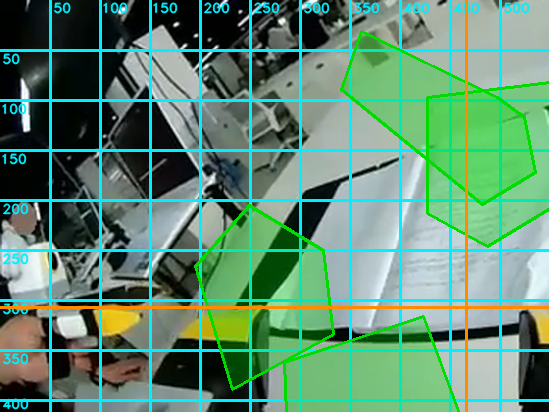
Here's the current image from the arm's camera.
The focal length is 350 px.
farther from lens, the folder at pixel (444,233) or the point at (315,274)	The point at (315,274)
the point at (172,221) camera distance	70.8 centimeters
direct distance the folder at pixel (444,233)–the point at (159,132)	60.8 centimeters
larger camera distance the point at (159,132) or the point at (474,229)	The point at (159,132)
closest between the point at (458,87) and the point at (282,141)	The point at (458,87)
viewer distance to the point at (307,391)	31.9 centimeters
